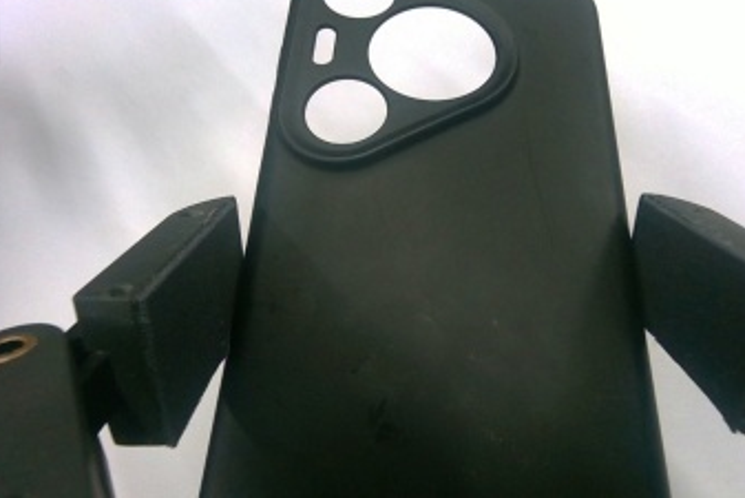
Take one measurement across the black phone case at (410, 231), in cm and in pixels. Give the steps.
True size ≈ 6.6 cm
Opposite edges: (250, 231), (625, 233)
Apparent size = √((625 − 250)² + (233 − 231)²) = 375 px
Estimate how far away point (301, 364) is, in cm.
7.4
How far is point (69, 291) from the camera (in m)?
0.195
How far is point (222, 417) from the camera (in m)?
0.075
